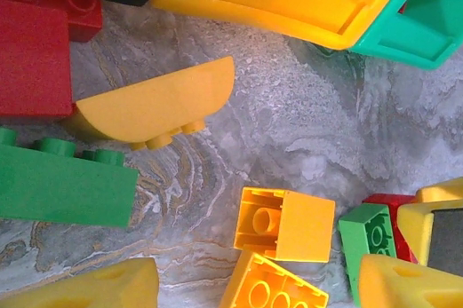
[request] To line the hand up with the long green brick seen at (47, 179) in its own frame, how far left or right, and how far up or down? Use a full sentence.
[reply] Move the gripper 5.9 centimetres to the left and 2.0 centimetres up.
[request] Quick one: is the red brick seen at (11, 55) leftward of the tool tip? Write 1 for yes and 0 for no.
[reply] 1
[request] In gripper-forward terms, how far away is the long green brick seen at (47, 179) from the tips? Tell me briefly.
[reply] Estimated 1.5 centimetres.
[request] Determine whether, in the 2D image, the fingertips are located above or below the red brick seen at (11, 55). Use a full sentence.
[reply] The fingertips appear below the red brick seen at (11, 55) in the 2D image.
